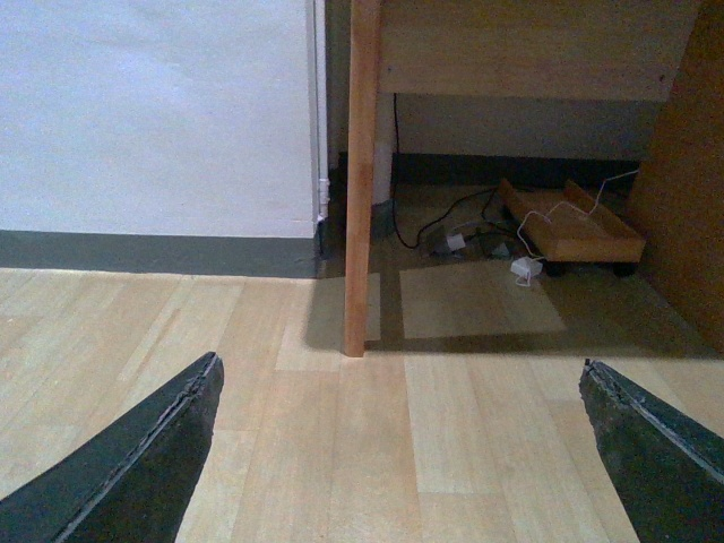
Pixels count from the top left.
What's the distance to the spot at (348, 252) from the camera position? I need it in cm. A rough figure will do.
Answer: About 74 centimeters.
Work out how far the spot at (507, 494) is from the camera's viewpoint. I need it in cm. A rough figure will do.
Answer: About 64 centimeters.
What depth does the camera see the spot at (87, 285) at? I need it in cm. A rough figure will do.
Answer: About 105 centimeters.
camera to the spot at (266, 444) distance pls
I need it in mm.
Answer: About 707 millimeters.
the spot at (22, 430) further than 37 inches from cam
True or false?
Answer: False.
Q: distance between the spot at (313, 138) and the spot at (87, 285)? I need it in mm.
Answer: About 641 millimeters.
